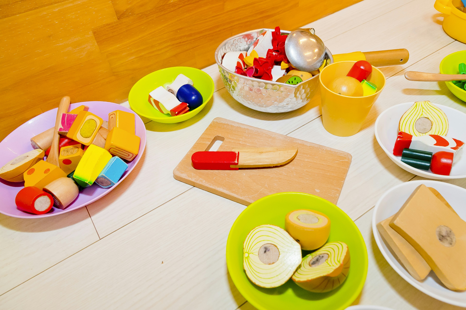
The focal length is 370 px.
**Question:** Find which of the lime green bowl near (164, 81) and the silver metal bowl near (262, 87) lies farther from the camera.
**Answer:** The lime green bowl.

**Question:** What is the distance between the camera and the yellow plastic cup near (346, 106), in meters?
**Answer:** ~0.449 meters.

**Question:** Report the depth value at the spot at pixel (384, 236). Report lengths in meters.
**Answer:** ~0.351 meters.

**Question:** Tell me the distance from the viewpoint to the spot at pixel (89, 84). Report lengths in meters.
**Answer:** ~0.536 meters.

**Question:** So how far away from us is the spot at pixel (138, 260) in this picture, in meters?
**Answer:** ~0.396 meters.

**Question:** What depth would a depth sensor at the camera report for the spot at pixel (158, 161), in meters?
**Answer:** ~0.491 meters.

